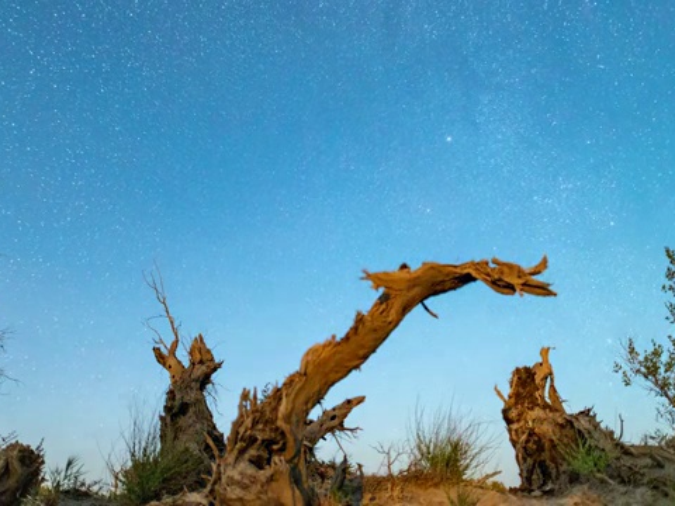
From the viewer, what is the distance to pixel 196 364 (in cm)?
1457

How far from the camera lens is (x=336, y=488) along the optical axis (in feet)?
33.8

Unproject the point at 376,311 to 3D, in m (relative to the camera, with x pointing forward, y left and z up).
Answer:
(8.89, -0.43, -0.65)

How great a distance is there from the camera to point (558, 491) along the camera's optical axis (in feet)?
36.7

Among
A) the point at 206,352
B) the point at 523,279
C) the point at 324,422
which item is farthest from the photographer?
the point at 206,352

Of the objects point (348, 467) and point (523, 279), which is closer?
point (523, 279)

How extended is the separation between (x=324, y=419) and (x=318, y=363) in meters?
1.85

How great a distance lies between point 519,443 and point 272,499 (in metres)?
4.81

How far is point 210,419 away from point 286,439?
18.5ft

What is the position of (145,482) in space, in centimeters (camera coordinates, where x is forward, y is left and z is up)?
(1194, 289, -347)

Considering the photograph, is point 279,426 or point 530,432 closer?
point 279,426

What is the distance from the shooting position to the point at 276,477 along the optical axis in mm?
8535

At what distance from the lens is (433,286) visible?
885cm

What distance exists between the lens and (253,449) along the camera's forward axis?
8802 mm

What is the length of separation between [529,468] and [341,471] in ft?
10.5

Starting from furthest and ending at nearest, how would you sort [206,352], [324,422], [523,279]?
[206,352] > [324,422] > [523,279]

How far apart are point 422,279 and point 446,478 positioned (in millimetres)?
3950

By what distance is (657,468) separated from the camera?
36.1 ft

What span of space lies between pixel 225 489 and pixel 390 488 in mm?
3127

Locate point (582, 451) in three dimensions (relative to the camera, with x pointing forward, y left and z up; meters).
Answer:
(10.92, -3.34, -2.71)

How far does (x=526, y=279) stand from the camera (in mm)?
8451

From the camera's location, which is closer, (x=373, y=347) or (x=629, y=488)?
(x=373, y=347)

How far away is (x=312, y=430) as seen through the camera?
10152 millimetres
